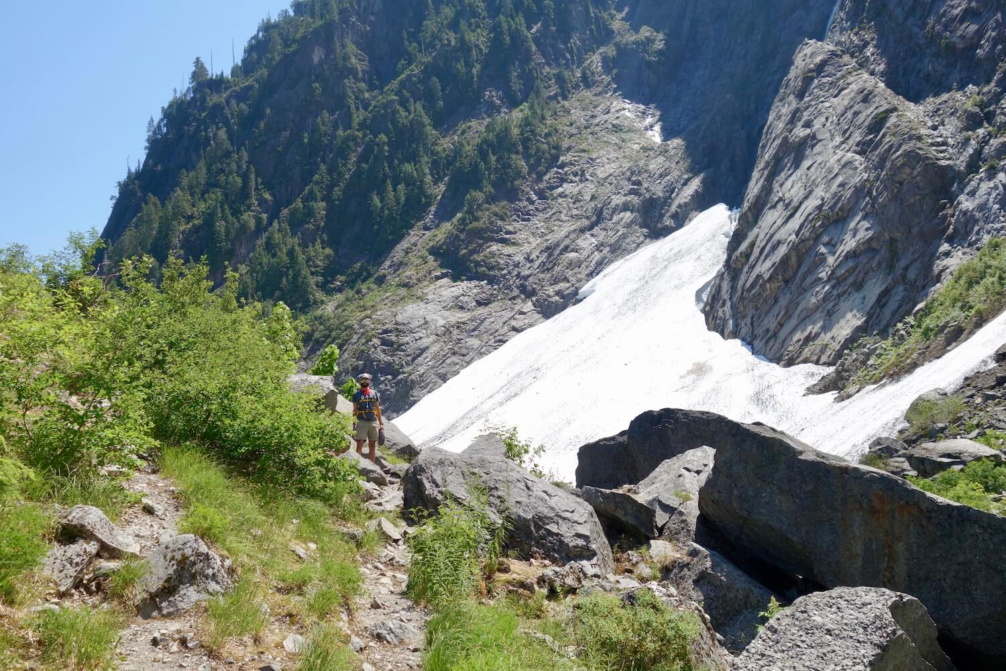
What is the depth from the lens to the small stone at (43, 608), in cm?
532.0
